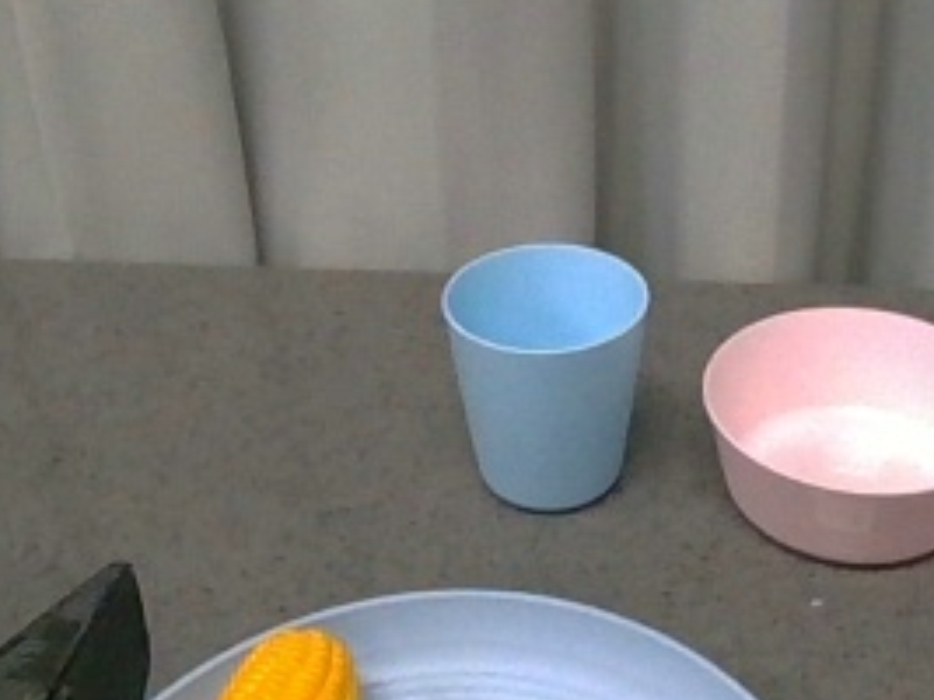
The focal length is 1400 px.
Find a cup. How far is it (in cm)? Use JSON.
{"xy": [543, 320], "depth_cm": 56.1}
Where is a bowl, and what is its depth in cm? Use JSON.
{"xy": [869, 425], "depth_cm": 57.6}
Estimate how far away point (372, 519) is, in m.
0.539
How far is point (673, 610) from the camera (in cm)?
49.3
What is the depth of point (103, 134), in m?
0.671
